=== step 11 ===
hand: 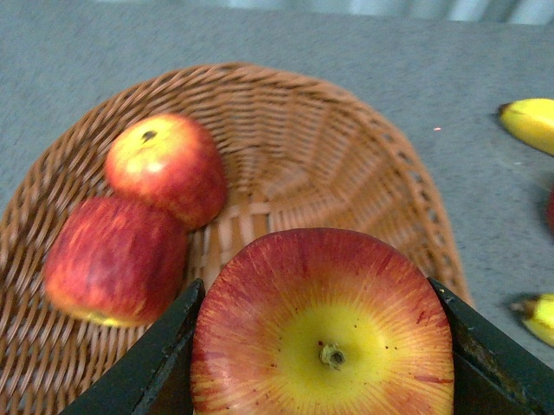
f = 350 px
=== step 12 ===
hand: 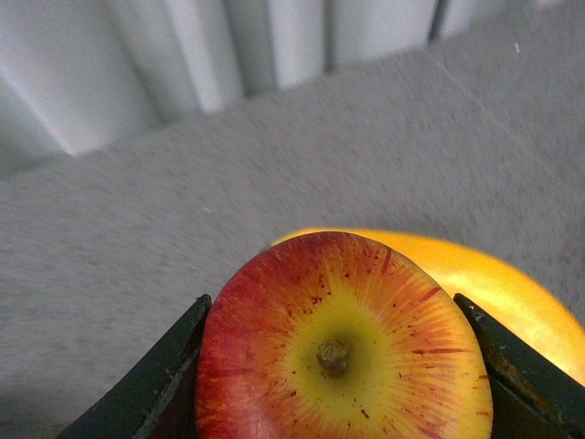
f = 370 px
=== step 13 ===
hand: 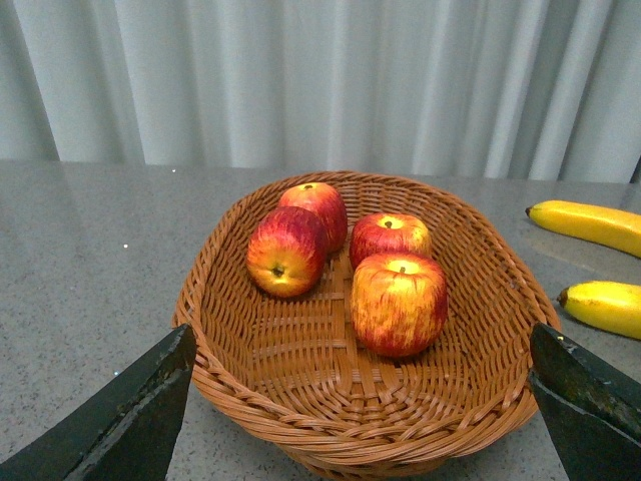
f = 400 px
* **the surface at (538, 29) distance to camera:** 0.547 m.
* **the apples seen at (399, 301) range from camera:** 0.250 m.
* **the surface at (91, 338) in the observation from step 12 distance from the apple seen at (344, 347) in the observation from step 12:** 0.199 m.
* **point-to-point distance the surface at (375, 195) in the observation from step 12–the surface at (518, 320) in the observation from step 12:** 0.123 m.
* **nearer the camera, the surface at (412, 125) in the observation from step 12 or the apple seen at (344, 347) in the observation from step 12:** The apple seen at (344, 347) in the observation from step 12.
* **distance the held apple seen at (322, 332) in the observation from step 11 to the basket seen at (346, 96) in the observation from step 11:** 0.194 m.
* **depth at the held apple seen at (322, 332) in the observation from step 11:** 0.076 m.
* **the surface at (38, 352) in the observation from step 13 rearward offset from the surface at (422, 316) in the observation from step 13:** 0.049 m.
